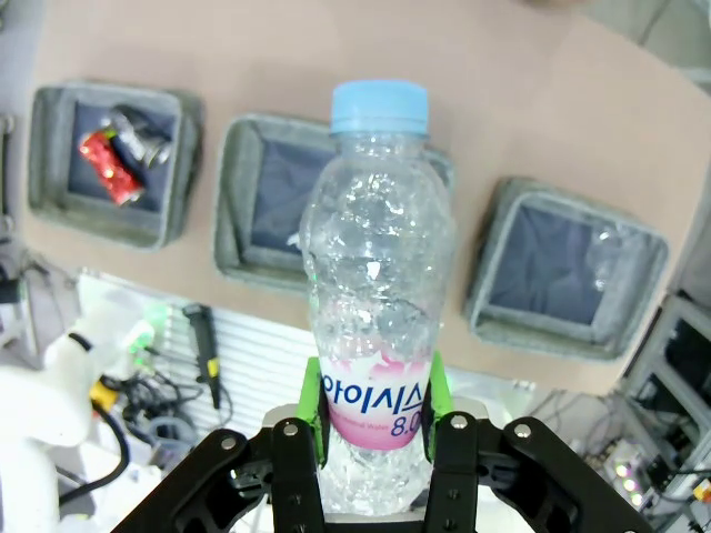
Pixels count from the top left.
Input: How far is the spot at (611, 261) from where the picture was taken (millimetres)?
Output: 537 mm or so.
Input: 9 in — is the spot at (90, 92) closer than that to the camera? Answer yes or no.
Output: no
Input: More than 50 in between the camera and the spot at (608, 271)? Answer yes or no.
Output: no
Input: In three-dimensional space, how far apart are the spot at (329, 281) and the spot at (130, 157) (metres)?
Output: Straight line: 0.579 m.
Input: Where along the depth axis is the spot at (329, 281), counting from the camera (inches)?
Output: About 4.3 in from the camera.
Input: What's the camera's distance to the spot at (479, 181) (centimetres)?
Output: Approximately 54.5 cm.
